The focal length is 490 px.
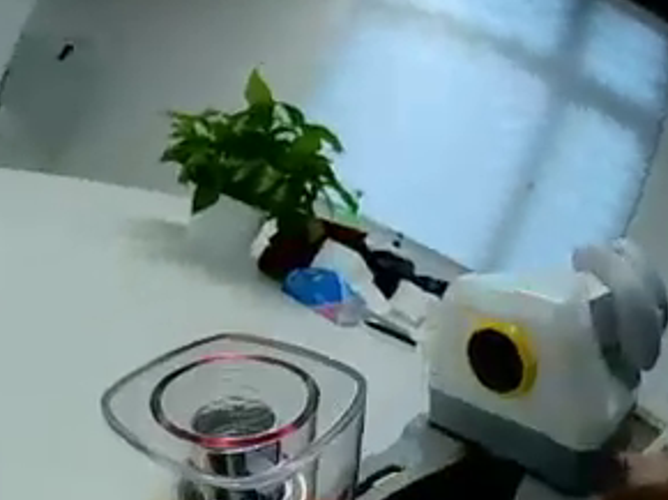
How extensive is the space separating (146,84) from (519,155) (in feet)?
6.309

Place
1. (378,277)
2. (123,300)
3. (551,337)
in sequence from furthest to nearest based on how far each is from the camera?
1. (378,277)
2. (123,300)
3. (551,337)

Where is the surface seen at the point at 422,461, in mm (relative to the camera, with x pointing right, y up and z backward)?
(36, -78, -171)

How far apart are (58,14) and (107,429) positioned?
10.783 feet

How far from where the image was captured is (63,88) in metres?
2.565

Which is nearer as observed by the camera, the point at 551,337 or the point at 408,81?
the point at 551,337

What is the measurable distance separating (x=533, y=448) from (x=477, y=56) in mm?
2253

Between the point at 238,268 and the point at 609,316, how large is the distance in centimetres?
86.1

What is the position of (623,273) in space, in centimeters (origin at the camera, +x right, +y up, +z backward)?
(10.0, -0.3, -14.6)

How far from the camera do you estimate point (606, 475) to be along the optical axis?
0.139m

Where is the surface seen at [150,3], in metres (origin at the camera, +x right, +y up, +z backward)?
(-0.966, 1.493, -2.455)

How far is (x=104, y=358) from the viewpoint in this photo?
39.4 centimetres

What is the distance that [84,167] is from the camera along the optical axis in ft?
8.337

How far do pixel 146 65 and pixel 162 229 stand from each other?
187.1 centimetres

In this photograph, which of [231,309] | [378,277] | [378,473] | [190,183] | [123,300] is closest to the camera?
[378,473]

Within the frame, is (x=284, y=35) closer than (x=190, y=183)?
No

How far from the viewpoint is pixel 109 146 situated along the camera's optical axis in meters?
2.498

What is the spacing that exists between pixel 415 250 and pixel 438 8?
118.5 centimetres

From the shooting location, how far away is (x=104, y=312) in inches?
19.19

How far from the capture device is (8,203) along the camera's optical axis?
0.712m

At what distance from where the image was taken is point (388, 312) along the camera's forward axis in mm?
1128

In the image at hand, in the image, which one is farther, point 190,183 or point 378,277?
point 378,277

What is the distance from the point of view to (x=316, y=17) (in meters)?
2.255
